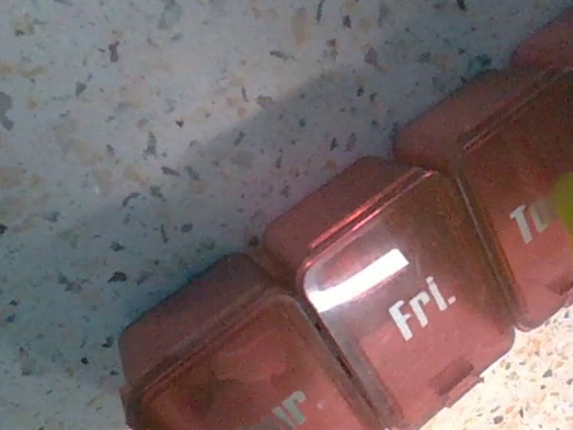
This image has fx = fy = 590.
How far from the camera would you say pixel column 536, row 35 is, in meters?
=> 0.110 m
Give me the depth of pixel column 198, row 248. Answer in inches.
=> 3.9 in
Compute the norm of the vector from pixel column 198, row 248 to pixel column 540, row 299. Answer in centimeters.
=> 5.9 cm
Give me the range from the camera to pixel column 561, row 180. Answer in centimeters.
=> 9.1 cm
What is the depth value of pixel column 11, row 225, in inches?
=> 3.5 in
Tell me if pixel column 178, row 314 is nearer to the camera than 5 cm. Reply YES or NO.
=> NO
